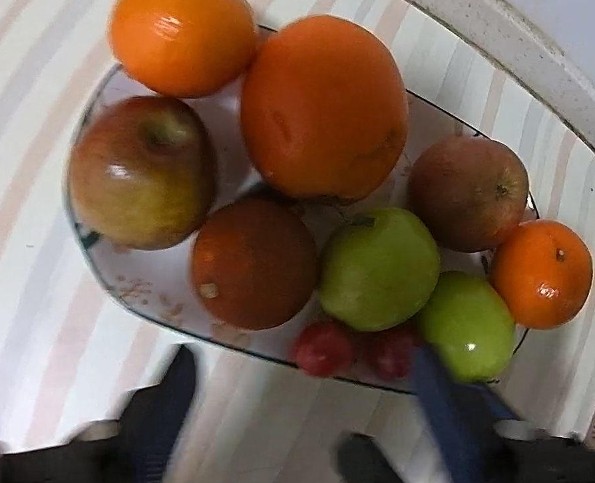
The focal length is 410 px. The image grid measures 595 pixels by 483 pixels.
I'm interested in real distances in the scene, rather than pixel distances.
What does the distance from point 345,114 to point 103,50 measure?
0.155 meters

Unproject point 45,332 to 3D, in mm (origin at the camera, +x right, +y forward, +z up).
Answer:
(-133, 182, -48)

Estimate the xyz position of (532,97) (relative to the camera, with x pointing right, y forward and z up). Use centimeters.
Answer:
(19.1, 27.8, 11.8)

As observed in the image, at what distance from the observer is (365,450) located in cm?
11.8

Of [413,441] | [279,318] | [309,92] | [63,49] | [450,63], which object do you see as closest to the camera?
[309,92]

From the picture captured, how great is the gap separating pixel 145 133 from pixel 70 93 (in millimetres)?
100

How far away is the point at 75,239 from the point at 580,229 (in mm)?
367

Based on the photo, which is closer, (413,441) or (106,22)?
(106,22)

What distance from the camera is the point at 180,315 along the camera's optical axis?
0.584 feet

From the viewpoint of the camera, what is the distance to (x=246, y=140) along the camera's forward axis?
0.168 meters

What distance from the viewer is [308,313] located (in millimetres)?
207

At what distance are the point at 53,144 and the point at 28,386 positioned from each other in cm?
13.2

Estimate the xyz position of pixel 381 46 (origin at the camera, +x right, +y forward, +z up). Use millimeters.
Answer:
(35, 156, 83)

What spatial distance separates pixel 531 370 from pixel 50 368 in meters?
0.317

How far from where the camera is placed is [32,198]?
0.185m

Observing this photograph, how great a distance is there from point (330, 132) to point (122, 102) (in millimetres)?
81

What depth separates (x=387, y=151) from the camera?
16.0cm

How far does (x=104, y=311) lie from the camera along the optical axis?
0.192 metres

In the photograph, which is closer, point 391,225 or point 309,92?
point 309,92

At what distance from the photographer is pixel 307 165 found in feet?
0.505

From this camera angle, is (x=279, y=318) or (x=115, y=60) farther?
(x=115, y=60)

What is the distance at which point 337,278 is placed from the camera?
172 millimetres

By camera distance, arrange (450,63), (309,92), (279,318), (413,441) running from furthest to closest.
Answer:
(450,63) → (413,441) → (279,318) → (309,92)
